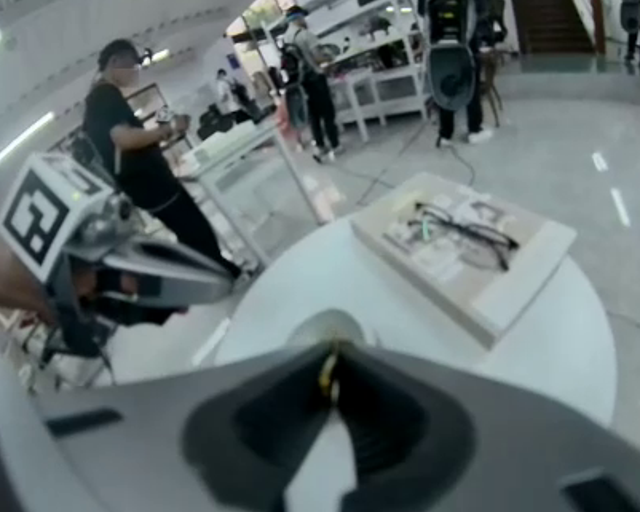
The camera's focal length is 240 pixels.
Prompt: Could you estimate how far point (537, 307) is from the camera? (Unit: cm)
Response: approximately 19.6 centimetres

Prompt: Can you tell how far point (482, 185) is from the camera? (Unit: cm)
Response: approximately 129.7 centimetres

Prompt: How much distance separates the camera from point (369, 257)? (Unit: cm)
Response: approximately 36.5 centimetres

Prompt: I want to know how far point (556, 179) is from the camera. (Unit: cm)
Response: approximately 103.9 centimetres

